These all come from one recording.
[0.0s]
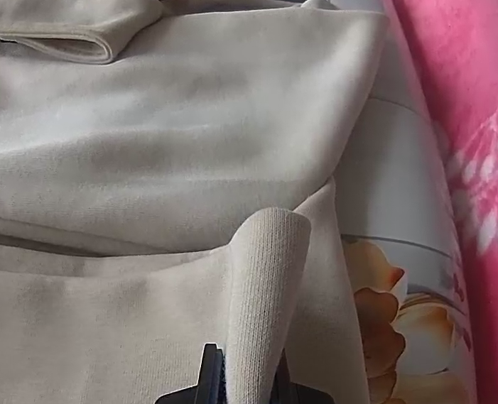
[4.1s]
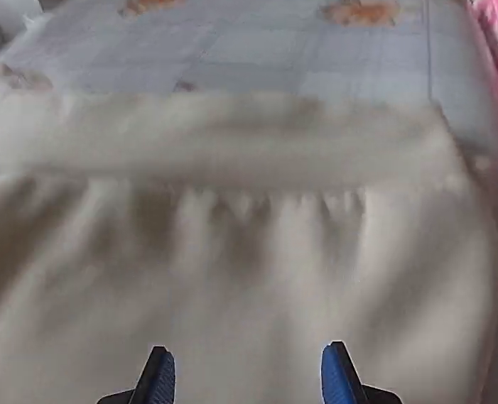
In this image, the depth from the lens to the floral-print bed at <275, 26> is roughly 41.1 centimeters.
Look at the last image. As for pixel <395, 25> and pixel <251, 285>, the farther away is pixel <395, 25>.
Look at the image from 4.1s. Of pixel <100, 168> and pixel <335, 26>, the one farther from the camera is pixel <335, 26>.
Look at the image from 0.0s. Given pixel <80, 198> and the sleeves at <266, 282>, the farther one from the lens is pixel <80, 198>.
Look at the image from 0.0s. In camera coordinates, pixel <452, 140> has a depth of 26.2 centimeters.
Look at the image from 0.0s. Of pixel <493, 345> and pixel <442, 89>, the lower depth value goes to pixel <493, 345>.
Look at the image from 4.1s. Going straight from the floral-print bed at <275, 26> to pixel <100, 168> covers 27.0 centimeters.
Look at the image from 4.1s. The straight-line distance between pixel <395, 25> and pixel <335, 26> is 5.8 centimeters.
